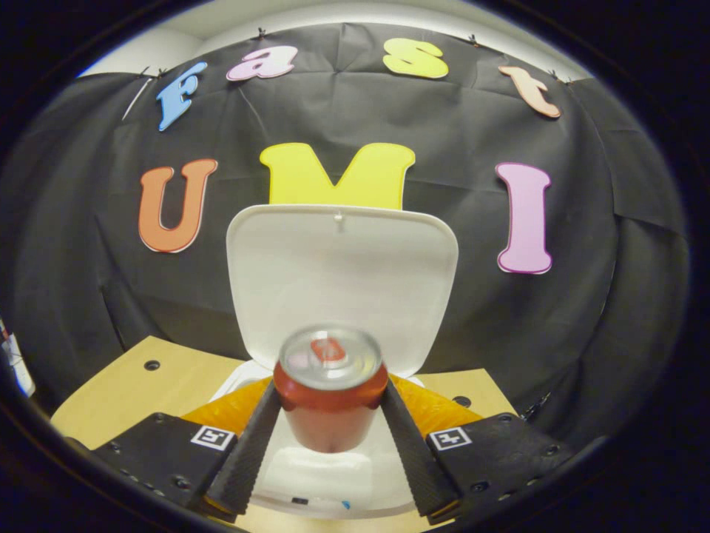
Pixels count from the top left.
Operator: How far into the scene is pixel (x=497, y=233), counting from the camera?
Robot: 469 mm.
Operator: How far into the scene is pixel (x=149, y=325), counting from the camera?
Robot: 568 mm.
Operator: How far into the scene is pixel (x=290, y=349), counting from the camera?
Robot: 108 mm.
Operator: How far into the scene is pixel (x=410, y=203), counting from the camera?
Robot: 490 mm.
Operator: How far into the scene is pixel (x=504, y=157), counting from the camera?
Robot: 430 mm.
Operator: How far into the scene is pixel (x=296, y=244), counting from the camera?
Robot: 184 mm.
